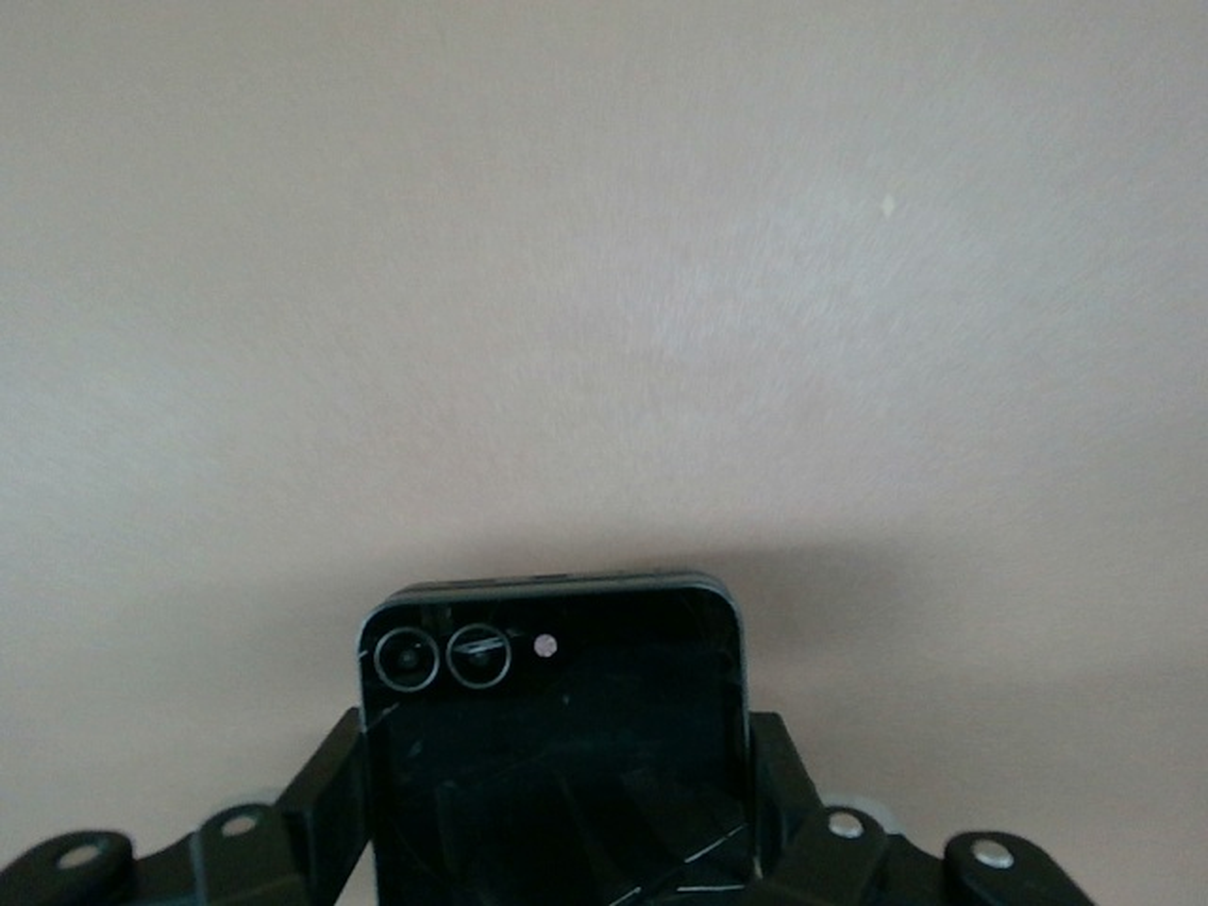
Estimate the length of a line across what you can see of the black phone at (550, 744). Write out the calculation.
Actual size ≈ 6.8 cm
Endpoints: (369, 752), (748, 736)
Size in pixels = √((748 − 369)² + (752 − 736)²) = 379 px
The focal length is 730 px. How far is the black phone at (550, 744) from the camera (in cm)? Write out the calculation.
Depth = focal length × actual size / size in pixels = 730 × 6.8 / 379 = 13.1 cm
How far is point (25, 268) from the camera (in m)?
0.200
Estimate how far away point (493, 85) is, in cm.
18.7
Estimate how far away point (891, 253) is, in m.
0.178
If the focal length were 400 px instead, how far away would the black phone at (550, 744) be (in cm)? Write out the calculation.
Depth = focal length × actual size / size in pixels = 400 × 6.8 / 379 = 7.2 cm
